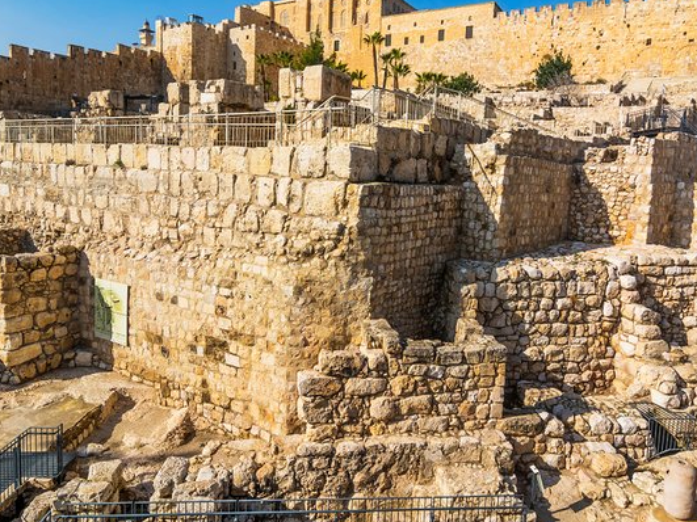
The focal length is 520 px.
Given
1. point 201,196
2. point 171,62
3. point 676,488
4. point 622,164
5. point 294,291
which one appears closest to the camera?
point 676,488

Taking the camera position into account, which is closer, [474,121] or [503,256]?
[503,256]

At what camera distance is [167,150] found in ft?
27.2

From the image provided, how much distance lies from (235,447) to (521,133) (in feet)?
23.2

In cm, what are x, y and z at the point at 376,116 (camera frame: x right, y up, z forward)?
(38, 195, 696)

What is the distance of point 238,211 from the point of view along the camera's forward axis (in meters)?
7.34

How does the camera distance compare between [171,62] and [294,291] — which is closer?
[294,291]

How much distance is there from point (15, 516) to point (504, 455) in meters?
5.30

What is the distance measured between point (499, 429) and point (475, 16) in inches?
1615

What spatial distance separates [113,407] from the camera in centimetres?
803

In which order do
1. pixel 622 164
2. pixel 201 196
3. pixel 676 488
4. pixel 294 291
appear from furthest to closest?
1. pixel 622 164
2. pixel 201 196
3. pixel 294 291
4. pixel 676 488

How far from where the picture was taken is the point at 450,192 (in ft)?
26.0

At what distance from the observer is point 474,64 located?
4063cm

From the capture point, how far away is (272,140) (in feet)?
26.5

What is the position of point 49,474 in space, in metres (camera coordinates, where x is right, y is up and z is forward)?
(-3.38, -2.42, 6.33)

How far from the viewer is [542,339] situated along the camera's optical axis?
7627mm

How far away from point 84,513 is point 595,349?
6.85 meters

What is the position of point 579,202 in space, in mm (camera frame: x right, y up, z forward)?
(5048, 1275, 11023)

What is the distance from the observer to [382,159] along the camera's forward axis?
6858 mm

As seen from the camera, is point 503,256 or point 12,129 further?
point 12,129

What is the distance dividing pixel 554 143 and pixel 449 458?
7214mm

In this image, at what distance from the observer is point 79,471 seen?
21.7 feet

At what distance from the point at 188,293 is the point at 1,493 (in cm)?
304
